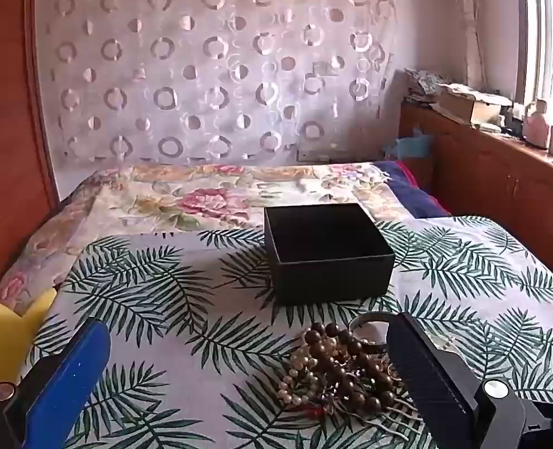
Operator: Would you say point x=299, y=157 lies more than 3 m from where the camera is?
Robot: Nope.
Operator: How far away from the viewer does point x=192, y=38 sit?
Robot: 1.84 m.
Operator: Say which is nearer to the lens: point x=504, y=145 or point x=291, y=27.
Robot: Point x=504, y=145.
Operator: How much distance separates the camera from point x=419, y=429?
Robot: 0.23 m.
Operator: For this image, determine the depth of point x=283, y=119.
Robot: 2.19 m.
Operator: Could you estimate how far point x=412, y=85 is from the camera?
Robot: 2.15 m.
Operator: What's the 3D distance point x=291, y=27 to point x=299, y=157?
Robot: 0.89 m.
